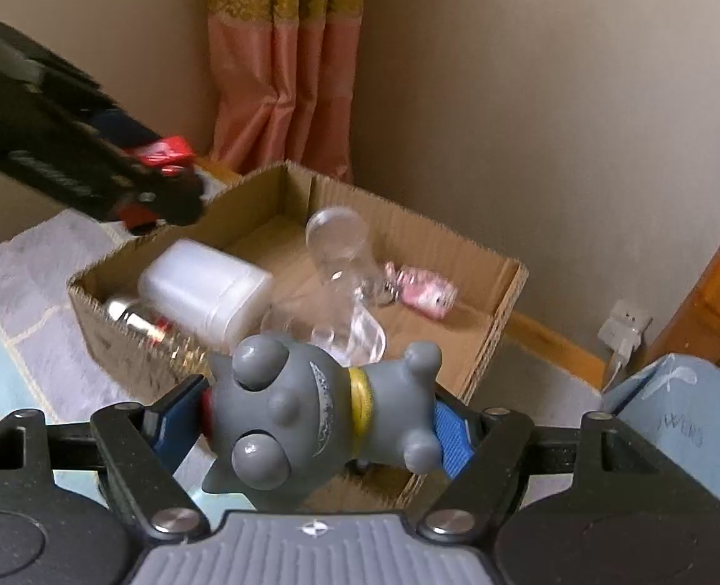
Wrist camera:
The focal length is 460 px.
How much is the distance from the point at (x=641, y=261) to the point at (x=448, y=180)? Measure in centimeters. 43.2
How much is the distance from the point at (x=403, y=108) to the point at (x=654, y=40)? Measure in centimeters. 53.1
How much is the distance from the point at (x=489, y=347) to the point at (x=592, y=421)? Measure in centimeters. 21.2
